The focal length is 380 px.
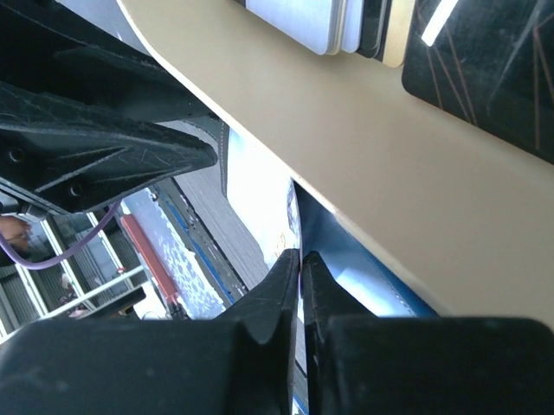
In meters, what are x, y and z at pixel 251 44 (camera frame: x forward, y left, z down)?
(0.100, 0.007, -0.043)

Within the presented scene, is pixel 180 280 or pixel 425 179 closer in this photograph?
pixel 425 179

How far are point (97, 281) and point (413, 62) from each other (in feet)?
13.50

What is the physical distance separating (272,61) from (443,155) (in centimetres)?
4.9

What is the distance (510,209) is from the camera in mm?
59

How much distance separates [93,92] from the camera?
0.18 meters

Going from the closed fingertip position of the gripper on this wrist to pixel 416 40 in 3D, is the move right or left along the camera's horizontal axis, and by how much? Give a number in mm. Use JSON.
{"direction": "right", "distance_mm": 18}

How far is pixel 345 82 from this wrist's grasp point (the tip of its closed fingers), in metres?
0.08

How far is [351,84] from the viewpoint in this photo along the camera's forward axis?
8.5 cm

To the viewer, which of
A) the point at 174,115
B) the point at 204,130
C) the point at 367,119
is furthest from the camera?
the point at 204,130

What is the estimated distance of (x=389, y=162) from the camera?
0.07 meters

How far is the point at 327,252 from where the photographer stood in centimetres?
14.3

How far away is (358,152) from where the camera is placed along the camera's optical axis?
2.81 inches

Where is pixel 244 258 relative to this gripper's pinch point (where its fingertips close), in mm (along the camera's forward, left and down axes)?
(136, 33, 18)

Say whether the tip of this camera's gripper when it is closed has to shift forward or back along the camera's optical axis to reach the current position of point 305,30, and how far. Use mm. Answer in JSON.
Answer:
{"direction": "back", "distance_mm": 58}

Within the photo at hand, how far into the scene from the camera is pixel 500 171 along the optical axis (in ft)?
0.21

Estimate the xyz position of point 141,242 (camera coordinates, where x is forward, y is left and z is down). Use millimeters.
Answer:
(796, 277, 73)

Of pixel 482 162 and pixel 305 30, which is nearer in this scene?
pixel 482 162

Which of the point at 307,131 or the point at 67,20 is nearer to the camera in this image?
the point at 307,131

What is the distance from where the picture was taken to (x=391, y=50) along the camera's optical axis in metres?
0.08

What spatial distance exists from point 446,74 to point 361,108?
1.8 centimetres

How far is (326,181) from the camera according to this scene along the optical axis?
0.219ft

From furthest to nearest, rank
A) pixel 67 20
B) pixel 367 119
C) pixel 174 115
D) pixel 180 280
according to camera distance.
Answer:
pixel 180 280 → pixel 174 115 → pixel 67 20 → pixel 367 119

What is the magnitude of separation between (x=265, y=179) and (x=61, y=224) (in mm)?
4185

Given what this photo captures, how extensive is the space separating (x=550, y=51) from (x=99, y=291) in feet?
13.32

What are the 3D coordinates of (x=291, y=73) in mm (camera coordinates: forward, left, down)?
(91, -4, -32)

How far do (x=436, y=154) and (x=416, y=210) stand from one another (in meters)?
0.02
